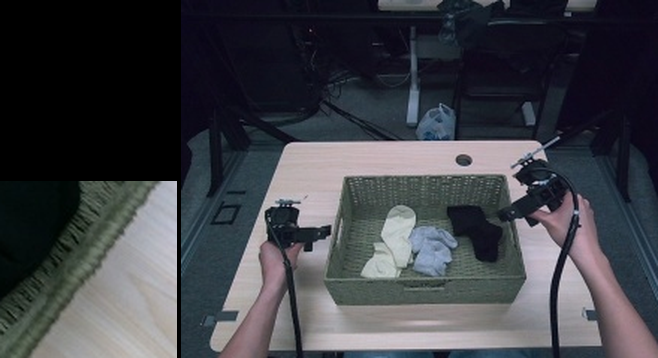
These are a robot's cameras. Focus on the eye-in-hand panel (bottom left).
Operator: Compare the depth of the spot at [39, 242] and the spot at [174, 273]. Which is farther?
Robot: The spot at [174, 273] is more distant.
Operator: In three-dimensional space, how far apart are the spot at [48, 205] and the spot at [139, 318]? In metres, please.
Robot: They're about 0.097 metres apart.
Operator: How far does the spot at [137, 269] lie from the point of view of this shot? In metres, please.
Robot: That's 0.282 metres.
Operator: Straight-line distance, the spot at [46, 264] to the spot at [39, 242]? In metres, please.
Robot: Around 0.025 metres, point to point.
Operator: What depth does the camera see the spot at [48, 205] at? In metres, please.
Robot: Estimated at 0.250 metres.
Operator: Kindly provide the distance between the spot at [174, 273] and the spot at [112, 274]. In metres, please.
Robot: approx 0.042 metres
